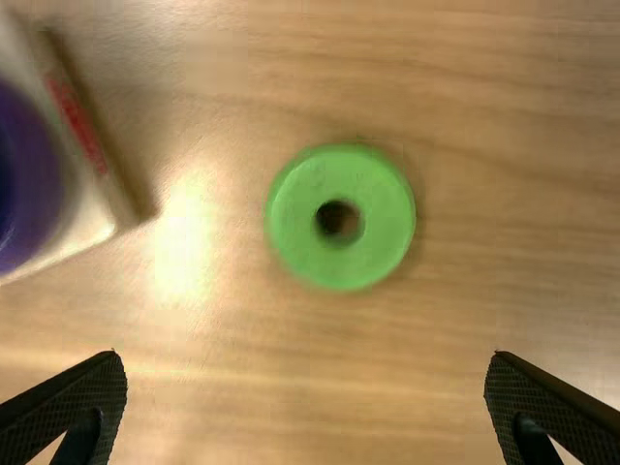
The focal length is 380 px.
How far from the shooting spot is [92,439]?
0.082m

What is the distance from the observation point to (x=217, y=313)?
0.523 feet

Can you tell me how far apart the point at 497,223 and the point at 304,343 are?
0.090 meters

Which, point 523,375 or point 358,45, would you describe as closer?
point 523,375

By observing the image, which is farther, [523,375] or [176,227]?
[176,227]

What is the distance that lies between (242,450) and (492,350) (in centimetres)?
12.2

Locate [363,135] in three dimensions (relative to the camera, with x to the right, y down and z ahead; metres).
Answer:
(0.022, -0.036, 0.136)

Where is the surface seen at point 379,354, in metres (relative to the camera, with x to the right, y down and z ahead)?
(0.032, 0.050, 0.157)

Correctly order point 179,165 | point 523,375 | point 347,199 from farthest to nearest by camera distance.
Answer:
1. point 179,165
2. point 347,199
3. point 523,375

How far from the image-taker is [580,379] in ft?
0.498

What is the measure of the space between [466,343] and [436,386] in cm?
2.3

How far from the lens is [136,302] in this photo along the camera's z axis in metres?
0.162

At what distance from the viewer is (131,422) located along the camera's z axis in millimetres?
178

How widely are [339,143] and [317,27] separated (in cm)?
4.0

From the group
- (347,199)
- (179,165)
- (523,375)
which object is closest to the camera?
(523,375)

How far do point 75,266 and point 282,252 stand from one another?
0.097m

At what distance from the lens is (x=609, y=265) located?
5.49 inches

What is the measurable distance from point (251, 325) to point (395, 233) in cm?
7.5

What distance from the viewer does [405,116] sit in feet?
0.436

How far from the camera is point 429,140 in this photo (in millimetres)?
134

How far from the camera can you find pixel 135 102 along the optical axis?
140 mm

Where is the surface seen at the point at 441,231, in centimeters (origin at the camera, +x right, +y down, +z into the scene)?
(5.2, -0.1, 14.2)

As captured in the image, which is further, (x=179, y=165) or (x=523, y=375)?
(x=179, y=165)
